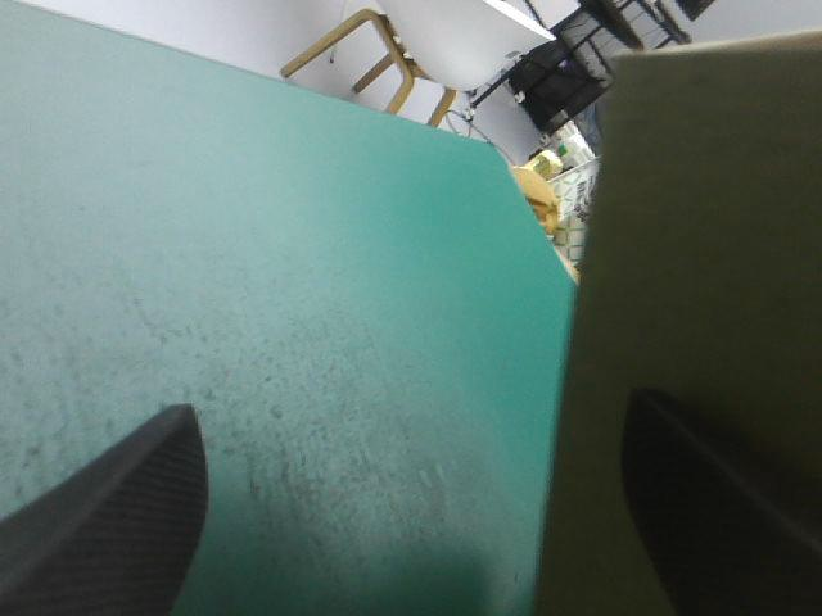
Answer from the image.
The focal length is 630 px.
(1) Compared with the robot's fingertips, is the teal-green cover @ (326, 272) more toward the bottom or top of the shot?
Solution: Top.
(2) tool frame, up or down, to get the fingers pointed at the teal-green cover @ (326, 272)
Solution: Down.
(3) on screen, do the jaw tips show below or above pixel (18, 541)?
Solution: Above.
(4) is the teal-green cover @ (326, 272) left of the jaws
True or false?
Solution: True.
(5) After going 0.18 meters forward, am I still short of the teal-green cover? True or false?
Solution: True.
